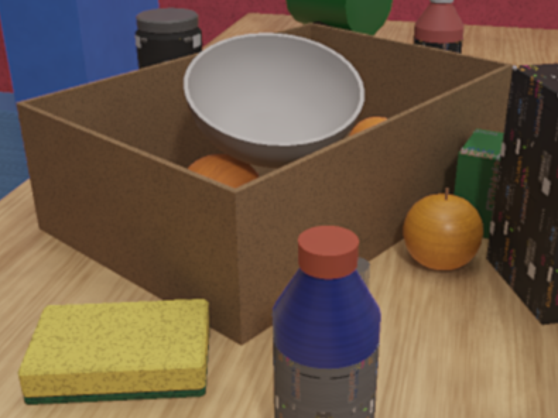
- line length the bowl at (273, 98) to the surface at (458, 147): 178 millimetres.
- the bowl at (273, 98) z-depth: 689 millimetres.
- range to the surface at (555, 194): 500 millimetres.
